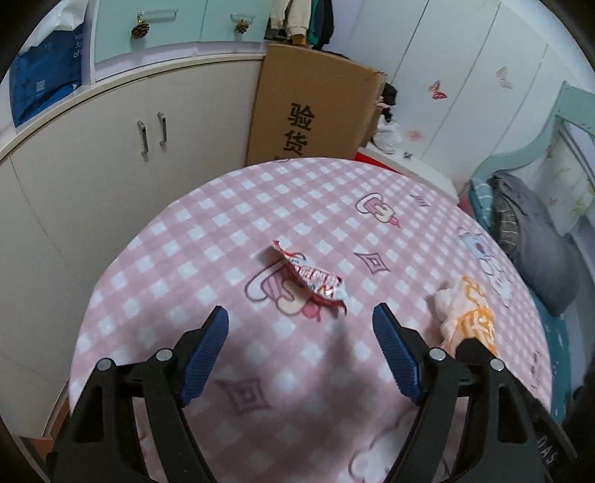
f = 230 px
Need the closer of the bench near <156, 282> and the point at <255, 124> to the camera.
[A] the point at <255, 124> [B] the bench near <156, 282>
B
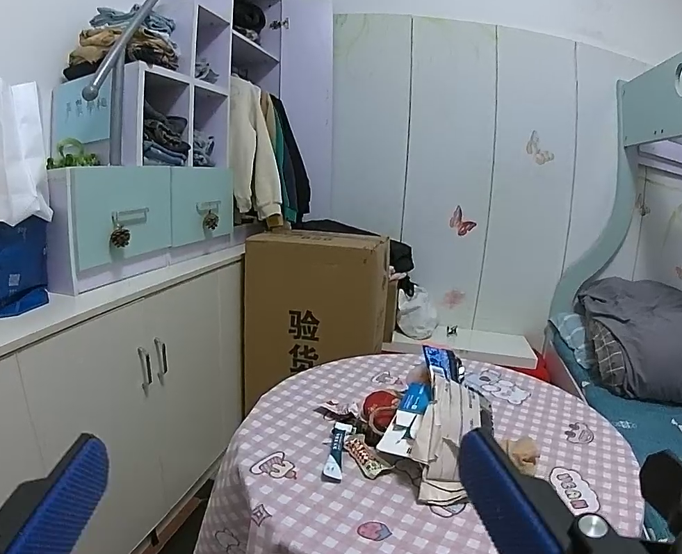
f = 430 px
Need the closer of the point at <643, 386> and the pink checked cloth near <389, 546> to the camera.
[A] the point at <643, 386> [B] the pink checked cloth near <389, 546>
B
